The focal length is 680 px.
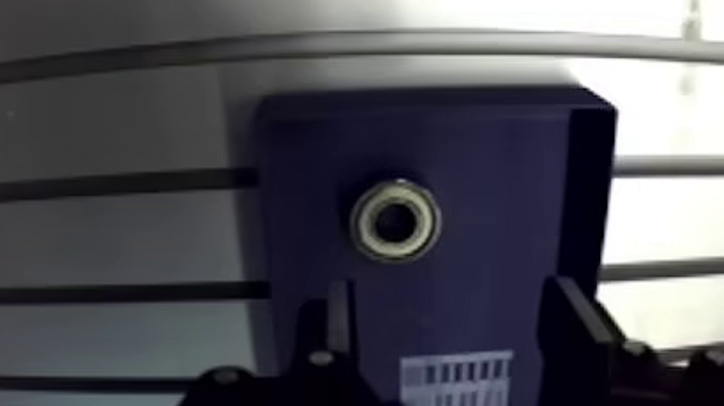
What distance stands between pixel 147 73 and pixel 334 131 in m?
0.073

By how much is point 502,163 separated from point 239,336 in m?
0.132

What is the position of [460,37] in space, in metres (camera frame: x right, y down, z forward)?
(0.037, -0.061, 0.246)

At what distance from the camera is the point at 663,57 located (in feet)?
0.821

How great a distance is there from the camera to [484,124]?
24.9 centimetres

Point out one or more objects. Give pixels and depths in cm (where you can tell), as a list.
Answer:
- small ring-shaped metal bearing (396, 221)
- white barcode label (456, 378): 29.3 cm
- shallow dark tray (543, 163): 25.6 cm

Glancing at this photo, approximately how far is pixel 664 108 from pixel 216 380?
0.701ft

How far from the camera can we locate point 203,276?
272 millimetres

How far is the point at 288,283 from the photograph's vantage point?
10.56 inches

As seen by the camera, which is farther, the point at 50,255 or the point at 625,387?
the point at 50,255

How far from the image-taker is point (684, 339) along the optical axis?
0.302 meters

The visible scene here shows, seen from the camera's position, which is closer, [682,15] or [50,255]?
[682,15]

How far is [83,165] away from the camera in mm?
250

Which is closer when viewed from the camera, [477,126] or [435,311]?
[477,126]

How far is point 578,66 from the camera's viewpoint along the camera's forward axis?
0.247 meters

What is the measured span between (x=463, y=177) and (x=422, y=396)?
10.5 centimetres

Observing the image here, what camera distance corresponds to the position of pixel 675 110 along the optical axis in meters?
0.256

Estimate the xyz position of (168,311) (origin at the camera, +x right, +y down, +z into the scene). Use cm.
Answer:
(-8.2, 4.6, 27.9)
